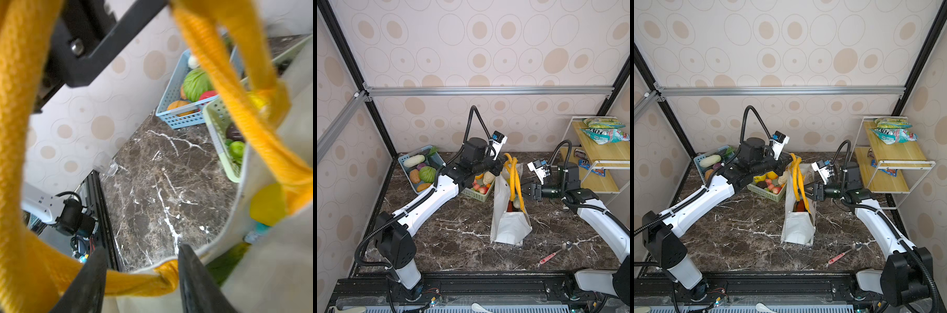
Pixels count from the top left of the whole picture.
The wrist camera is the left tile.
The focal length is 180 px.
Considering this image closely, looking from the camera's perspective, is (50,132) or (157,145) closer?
(157,145)

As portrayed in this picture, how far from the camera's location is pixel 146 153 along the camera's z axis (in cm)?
62.3

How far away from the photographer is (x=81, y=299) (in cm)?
6.0

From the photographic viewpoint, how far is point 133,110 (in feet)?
2.581

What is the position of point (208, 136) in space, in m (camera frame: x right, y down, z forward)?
(0.136, -0.052, 0.483)

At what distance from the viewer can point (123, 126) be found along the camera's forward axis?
79.8cm

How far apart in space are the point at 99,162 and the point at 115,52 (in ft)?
2.347

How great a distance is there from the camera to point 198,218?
37.9 centimetres

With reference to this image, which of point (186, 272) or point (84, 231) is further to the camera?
point (84, 231)

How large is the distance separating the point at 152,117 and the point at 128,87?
0.533ft

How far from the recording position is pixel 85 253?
20.79 inches

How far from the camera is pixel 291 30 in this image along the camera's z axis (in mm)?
495

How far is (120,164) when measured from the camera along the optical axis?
687 mm

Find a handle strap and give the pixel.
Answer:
[136, 281]

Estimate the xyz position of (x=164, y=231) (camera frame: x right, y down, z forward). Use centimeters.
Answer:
(1.8, 16.2, 41.1)

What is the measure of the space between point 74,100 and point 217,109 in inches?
21.12

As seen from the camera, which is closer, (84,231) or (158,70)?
(84,231)

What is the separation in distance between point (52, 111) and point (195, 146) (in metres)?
0.554
